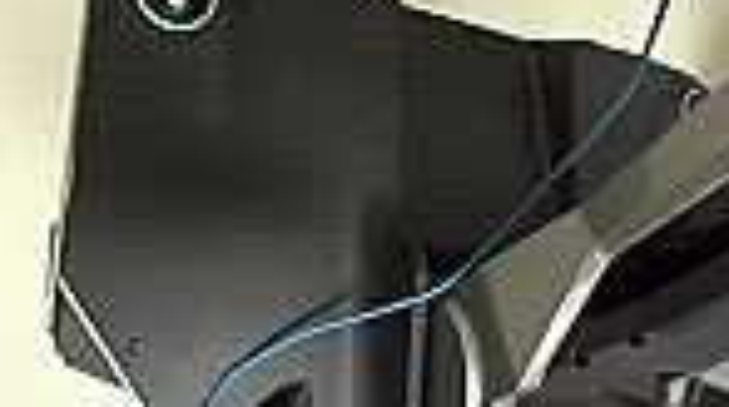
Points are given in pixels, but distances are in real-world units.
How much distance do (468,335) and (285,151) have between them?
0.183 meters

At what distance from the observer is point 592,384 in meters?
0.254

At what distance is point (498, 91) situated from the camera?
0.475 meters

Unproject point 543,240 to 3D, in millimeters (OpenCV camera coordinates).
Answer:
(103, 22, 259)

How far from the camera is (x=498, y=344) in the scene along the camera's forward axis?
0.274 m

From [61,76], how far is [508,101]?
0.526 meters

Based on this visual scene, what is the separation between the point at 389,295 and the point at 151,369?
0.165m

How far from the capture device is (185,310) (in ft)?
0.990

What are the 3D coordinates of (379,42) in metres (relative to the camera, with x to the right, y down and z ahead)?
(0.012, -0.134, 0.374)

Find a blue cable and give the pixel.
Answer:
(438,290)

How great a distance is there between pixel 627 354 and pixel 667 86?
1.297 ft

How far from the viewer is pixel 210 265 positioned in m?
0.310

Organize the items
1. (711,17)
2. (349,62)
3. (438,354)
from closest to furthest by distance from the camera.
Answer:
(438,354), (349,62), (711,17)

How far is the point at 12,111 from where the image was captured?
1.759 feet

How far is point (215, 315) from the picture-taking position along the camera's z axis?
0.307m

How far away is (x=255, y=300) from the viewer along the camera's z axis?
0.315 m

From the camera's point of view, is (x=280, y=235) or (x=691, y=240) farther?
(x=280, y=235)
